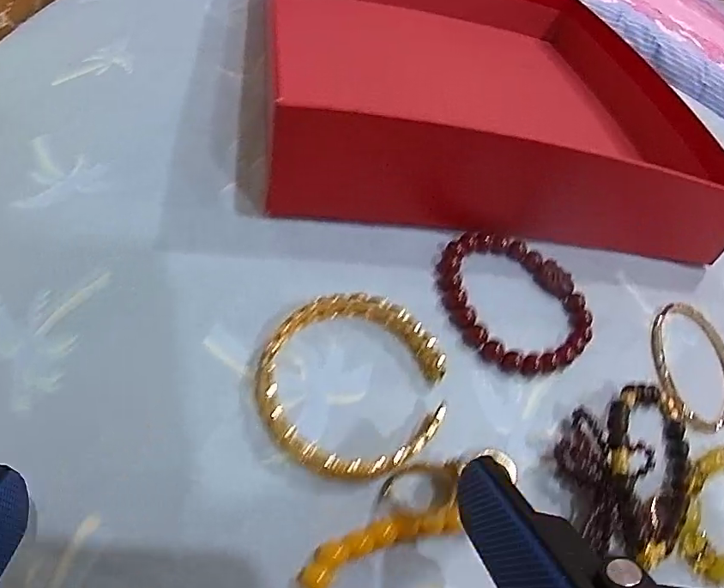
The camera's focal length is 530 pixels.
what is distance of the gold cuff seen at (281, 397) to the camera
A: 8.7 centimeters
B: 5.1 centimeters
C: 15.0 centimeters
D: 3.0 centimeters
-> C
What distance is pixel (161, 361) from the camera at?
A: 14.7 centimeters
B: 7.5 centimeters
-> A
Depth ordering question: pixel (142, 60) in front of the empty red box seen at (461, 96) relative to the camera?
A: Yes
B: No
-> A
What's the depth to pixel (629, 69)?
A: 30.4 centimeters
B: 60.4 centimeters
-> A
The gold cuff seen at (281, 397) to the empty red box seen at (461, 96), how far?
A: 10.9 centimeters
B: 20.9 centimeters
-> B
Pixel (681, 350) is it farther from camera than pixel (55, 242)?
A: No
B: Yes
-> B
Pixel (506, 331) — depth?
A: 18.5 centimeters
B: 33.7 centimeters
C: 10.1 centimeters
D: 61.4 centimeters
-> A
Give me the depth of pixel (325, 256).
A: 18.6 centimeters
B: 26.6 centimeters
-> A
